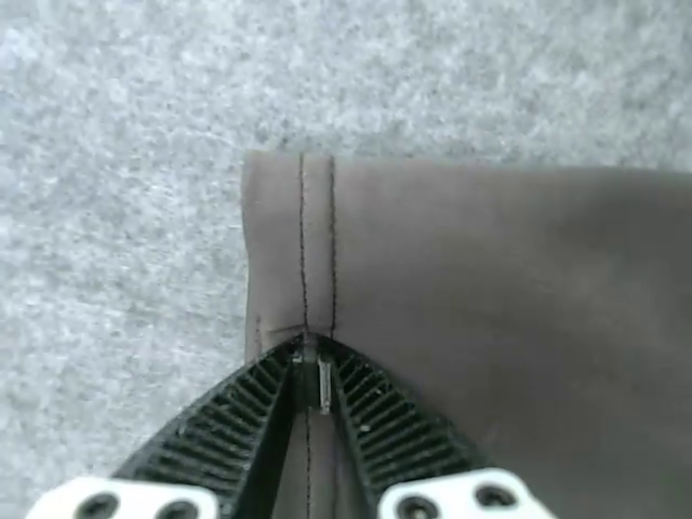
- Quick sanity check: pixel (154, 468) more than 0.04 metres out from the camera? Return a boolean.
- true
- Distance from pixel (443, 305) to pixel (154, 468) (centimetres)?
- 7.0 centimetres
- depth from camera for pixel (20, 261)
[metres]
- 0.120 metres
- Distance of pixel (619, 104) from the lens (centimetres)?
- 11.0 centimetres
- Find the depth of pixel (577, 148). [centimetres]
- 11.2 centimetres
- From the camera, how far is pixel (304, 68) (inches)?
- 4.4 inches
